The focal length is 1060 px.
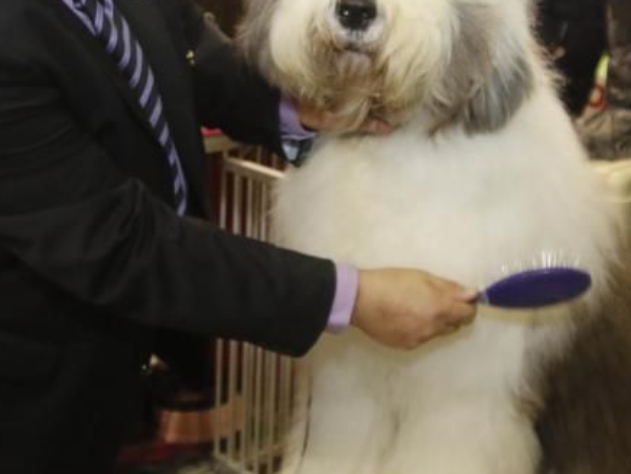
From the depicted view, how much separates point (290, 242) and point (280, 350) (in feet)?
0.74

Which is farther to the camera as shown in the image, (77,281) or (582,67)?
(582,67)

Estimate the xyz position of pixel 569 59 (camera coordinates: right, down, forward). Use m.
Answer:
(1.27, -0.88, 5.22)

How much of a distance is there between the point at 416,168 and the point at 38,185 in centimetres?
47

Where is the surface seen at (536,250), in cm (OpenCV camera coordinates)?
(29, 2, 139)

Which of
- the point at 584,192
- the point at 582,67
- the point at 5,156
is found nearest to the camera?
the point at 5,156

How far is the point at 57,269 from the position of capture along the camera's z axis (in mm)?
1253

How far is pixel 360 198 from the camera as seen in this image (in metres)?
1.40

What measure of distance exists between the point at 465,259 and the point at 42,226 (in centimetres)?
53

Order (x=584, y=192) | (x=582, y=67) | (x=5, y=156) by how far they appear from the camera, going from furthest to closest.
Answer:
(x=582, y=67)
(x=584, y=192)
(x=5, y=156)

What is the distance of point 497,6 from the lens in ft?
4.41

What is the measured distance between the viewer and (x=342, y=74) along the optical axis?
130cm

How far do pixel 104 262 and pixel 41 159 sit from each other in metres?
0.14

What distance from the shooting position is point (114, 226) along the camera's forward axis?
1.26 meters

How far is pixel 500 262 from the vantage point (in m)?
1.37

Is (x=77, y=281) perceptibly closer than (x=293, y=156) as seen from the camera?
Yes

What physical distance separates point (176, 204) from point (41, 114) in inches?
12.2

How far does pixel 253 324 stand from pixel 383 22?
1.31ft

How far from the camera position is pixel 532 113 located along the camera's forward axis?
1.43 meters

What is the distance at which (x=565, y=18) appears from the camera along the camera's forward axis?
5152 millimetres

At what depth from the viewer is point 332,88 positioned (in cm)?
133

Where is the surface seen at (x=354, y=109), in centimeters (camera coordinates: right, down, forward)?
(5, -16, 135)
